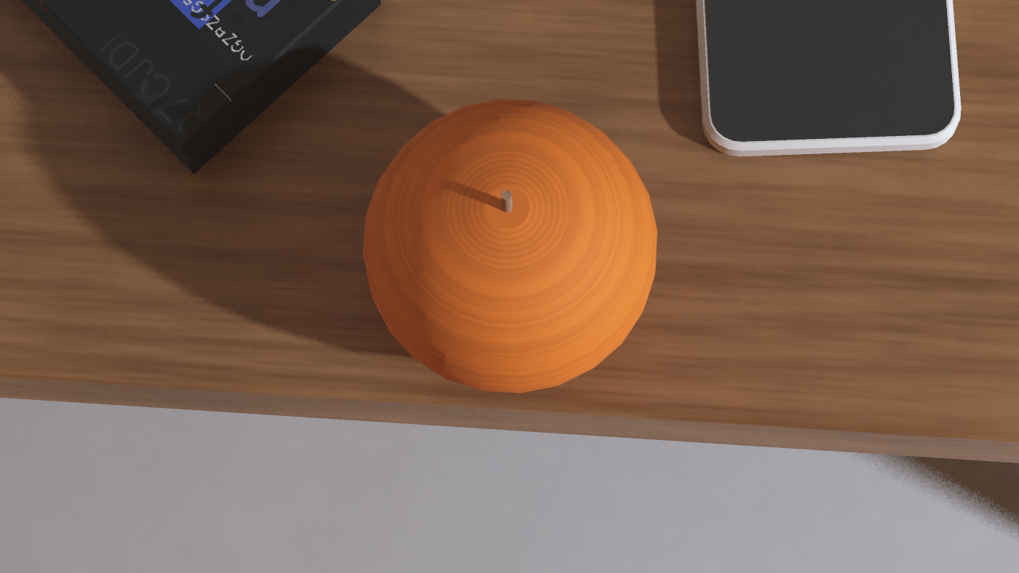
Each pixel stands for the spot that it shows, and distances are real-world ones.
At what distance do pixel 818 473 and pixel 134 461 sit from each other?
1.166ft

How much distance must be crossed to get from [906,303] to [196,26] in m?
0.199

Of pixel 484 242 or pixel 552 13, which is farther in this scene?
pixel 552 13

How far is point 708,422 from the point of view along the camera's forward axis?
0.714 meters

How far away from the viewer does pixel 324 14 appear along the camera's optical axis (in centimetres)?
71.7

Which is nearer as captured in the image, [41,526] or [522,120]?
[522,120]

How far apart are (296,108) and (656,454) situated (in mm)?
714

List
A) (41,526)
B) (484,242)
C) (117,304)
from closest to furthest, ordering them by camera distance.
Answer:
(484,242) → (117,304) → (41,526)

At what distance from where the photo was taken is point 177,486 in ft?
4.679

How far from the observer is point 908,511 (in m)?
1.415

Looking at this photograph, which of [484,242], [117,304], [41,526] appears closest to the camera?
[484,242]

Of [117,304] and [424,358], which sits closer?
[424,358]

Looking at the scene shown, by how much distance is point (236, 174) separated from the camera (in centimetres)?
73.3

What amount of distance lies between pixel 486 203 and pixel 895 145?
127 mm

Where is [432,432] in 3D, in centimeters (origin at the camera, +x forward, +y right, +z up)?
(143.1, -4.0, -7.6)

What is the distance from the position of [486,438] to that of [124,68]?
73.4 cm

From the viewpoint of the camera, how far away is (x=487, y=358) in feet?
2.188

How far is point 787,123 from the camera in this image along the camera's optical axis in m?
0.724

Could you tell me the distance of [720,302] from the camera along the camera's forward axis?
2.364 ft

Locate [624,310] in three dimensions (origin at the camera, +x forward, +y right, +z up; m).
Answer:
(0.672, 0.028, -0.006)

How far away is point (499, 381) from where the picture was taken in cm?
67.5

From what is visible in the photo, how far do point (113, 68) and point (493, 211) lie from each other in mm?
120

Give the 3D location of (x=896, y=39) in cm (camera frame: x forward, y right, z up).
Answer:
(73.0, 10.3, 6.6)
